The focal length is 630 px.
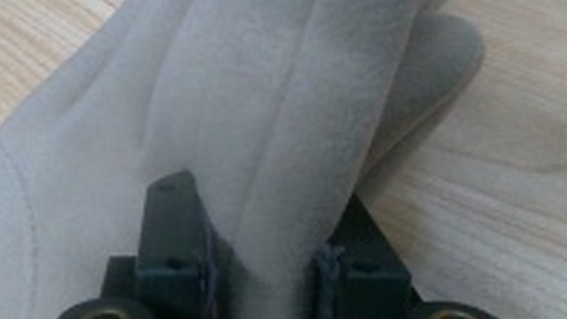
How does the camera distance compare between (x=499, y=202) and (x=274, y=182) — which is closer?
(x=274, y=182)

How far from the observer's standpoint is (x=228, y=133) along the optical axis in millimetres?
91

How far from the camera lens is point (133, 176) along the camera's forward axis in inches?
4.83

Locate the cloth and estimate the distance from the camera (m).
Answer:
[266,271], 0.085 m

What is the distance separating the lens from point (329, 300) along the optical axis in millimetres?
78

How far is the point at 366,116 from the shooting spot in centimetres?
8.4

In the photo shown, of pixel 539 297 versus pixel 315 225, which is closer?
pixel 315 225

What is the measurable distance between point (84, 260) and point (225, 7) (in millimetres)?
55

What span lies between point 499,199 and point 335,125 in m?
0.06

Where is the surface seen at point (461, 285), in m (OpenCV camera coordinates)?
(0.034, 0.025, 0.127)

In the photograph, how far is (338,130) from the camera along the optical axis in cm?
8.4

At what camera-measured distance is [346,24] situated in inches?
3.23

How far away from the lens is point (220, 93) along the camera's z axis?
0.305ft

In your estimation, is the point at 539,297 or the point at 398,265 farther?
the point at 539,297

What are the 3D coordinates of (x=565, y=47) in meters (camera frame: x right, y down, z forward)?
(0.061, -0.024, 0.150)

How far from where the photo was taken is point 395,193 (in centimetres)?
13.2

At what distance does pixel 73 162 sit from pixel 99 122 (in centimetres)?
1.1
